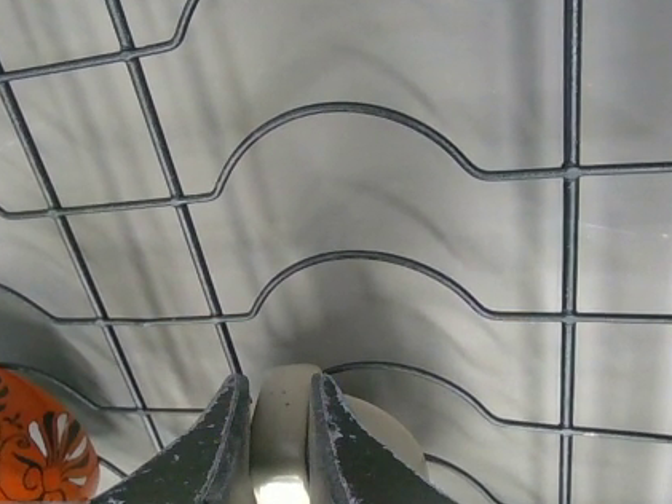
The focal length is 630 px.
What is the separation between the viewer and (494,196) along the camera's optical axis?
15.8cm

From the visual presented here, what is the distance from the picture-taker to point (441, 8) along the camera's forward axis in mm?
140

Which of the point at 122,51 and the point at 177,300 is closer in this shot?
the point at 122,51

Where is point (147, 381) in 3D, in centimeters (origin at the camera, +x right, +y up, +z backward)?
(-6.7, -4.6, -21.6)

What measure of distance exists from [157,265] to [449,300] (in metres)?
0.088

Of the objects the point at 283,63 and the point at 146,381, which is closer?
the point at 283,63

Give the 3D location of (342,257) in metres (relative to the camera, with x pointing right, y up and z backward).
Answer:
(0.002, -0.002, -0.171)

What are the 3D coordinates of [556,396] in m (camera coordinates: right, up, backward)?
(0.063, -0.042, -0.181)

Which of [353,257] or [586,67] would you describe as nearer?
[586,67]

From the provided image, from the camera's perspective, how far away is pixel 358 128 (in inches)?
6.16

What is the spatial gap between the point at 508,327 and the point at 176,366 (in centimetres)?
10.9

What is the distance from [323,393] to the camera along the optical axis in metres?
0.124

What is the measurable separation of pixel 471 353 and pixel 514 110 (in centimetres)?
6.9

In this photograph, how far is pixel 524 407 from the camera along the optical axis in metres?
0.185

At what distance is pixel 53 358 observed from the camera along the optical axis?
0.221 metres

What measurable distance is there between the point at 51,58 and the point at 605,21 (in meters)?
0.134

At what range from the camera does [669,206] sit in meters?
0.149

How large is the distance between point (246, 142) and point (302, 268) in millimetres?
44

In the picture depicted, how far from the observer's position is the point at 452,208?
162 millimetres

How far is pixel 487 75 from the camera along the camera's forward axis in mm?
145

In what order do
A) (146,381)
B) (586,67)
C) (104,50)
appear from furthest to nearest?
(146,381) > (104,50) > (586,67)

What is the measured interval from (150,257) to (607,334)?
0.432 ft

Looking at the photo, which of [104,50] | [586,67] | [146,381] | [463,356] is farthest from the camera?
[146,381]
